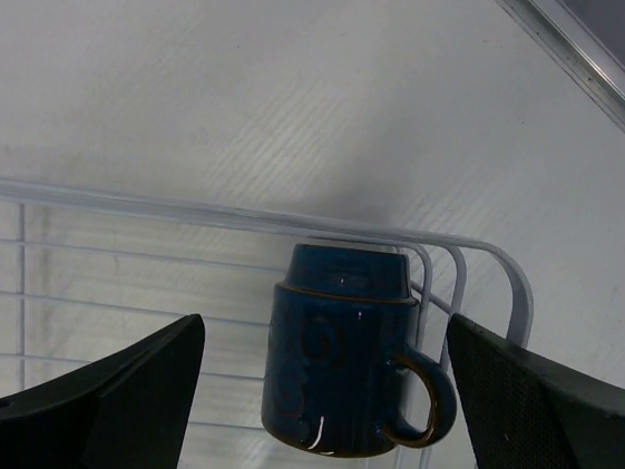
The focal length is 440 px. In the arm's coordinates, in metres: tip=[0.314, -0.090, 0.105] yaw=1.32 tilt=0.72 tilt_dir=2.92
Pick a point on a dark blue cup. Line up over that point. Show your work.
Dark blue cup: pixel (345, 308)
Spot straight below the gripper: (323, 305)
Gap right in the picture ≈ 0.008 m
Gap up in the picture ≈ -0.001 m
Picture right, in the arm's axes = (cos(yaw), sin(yaw)) = (cos(1.32), sin(1.32)) = (0.248, 0.969)
Picture up, in the arm's axes = (-sin(yaw), cos(yaw)) = (-0.969, 0.248)
Move = gap right × picture right + gap up × picture up = 0.008 × (0.248, 0.969) + (-0.001) × (-0.969, 0.248) = (0.003, 0.008) m
Goal = tip + move = (0.314, -0.090) + (0.003, 0.008) = (0.317, -0.082) m
Distance to move = √(0.003² + 0.008²) = 0.009 m
Already lined up (within 0.02 m)? 0.009 < 0.02, so yes
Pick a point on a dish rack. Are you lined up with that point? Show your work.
Dish rack: pixel (80, 271)
Spot straight below the gripper: (323, 305)
Gap right in the picture ≈ -0.136 m
Gap up in the picture ≈ -0.001 m
Picture right, in the arm's axes = (cos(yaw), sin(yaw)) = (cos(1.32), sin(1.32)) = (0.248, 0.969)
Picture up, in the arm's axes = (-sin(yaw), cos(yaw)) = (-0.969, 0.248)
Move = gap right × picture right + gap up × picture up = -0.136 × (0.248, 0.969) + (-0.001) × (-0.969, 0.248) = (-0.033, -0.132) m
Goal = tip + move = (0.314, -0.090) + (-0.033, -0.132) = (0.281, -0.222) m
Distance to move = √((-0.033)² + (-0.132)²) = 0.136 m
Lined up (within 0.02 m)? 0.136 ≥ 0.02, so no
